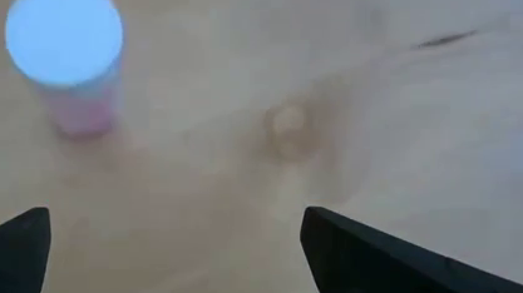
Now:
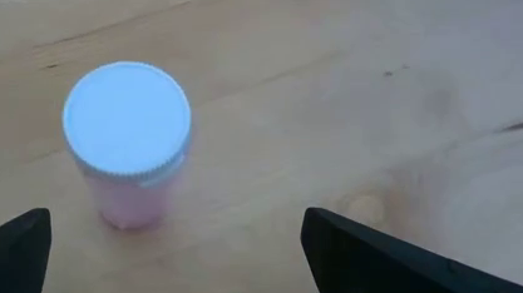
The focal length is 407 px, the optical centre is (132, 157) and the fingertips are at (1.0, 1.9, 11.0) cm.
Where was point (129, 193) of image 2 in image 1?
[71, 103]
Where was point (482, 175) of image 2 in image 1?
[399, 87]
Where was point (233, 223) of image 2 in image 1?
[173, 132]
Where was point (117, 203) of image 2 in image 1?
[60, 113]
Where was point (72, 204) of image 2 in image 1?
[24, 112]
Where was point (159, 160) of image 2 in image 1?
[93, 72]
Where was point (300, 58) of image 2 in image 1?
out of view
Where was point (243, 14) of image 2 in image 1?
out of view
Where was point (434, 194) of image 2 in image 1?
[354, 104]
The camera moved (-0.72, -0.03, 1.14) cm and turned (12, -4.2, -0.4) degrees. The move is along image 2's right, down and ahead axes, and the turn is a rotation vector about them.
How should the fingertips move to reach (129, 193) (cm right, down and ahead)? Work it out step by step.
Match in image 1: (71, 103)
Lens distortion: small
With the camera's turn undone = (71, 103) rotated by (-12, 4.2, 0.4) degrees = (102, 188)
Disparity in x = 102 − 129 = -27 px
Pixels from centre = 102 − 132 = -30 px
Depth = (focal length × move right − pixels from centre × move ahead) / disparity = (407 × (-0.72) − (-30) × 1.14) / (-27) = (-293.04 − (-34.2)) / (-27) = -258.84 / (-27) = 9.6 cm
Right of the camera = (x − centre x) × depth / focal length = (129 − 132) × 9.6 / 407 = -0.1 cm
Down from the camera = (y − centre y) × depth / focal length = (193 − 157) × 9.6 / 407 = 0.8 cm
Offset = (right, down, depth) − fingertips = (-0.1, 0.8, 9.6) − (1.0, 1.9, 11.0) = (-1.1, -1.1, -1.4) cm
Between the fingers? maybe
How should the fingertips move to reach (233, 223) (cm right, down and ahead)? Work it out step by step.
Match in image 1: (173, 132)
Lens distortion: small
With the camera's turn undone = (173, 132) rotated by (-12, 4.2, 0.4) degrees = (204, 218)
Disparity in x = 204 − 233 = -29 px
Pixels from centre = 204 − 132 = 72 px
Depth = (focal length × move right − pixels from centre × move ahead) / disparity = (407 × (-0.72) − 72 × 1.14) / (-29) = (-293.04 − 82.08) / (-29) = -375.12 / (-29) = 12.9 cm
Right of the camera = (x − centre x) × depth / focal length = (233 − 132) × 12.9 / 407 = 3.2 cm
Down from the camera = (y − centre y) × depth / focal length = (223 − 157) × 12.9 / 407 = 2.1 cm
Offset = (right, down, depth) − fingertips = (3.2, 2.1, 12.9) − (1.0, 1.9, 11.0) = (2.2, 0.2, 1.9) cm
Between the fingers? no
